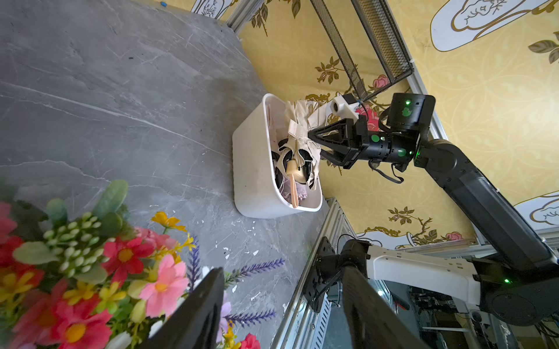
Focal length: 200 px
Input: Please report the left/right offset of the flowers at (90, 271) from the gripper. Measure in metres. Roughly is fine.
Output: 0.11m to the left
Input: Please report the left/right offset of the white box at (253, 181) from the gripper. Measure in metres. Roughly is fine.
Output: 0.05m to the left
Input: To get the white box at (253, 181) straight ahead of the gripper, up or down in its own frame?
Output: down
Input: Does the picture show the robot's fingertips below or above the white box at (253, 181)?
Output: below
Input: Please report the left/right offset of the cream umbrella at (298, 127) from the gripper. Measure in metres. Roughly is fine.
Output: 0.03m to the right
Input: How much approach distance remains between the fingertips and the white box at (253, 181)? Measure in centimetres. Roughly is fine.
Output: roughly 26cm
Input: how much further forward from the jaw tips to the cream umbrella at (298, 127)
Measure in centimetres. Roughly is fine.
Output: roughly 32cm
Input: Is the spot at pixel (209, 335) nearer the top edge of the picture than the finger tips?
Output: no
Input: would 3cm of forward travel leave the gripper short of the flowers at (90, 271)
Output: no
